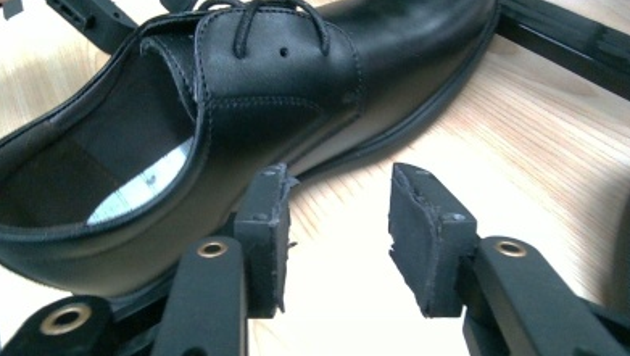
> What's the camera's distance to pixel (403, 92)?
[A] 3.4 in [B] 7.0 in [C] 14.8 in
B
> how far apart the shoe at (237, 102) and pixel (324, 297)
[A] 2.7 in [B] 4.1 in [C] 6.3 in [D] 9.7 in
B
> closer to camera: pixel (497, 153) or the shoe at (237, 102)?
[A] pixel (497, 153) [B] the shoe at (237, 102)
B
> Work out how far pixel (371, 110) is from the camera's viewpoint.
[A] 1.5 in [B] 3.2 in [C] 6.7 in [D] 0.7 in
C
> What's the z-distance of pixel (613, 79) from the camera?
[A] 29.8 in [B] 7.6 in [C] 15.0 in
B
